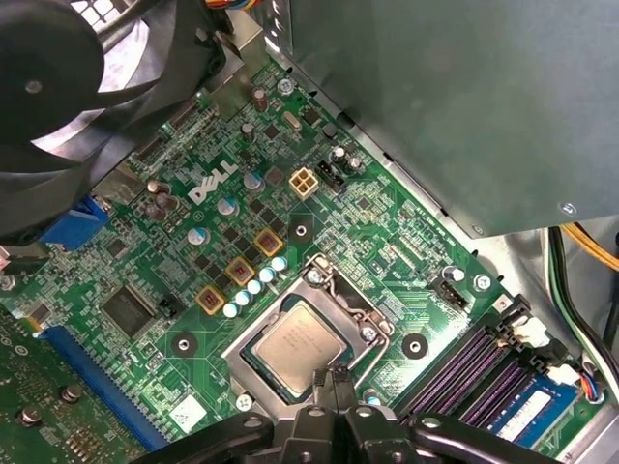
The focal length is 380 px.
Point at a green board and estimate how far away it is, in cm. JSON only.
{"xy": [381, 239], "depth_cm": 18.2}
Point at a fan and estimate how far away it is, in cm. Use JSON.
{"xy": [52, 53], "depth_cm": 8.3}
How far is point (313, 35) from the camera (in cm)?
15.7
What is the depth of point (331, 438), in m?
0.093
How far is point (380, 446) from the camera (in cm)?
8.8
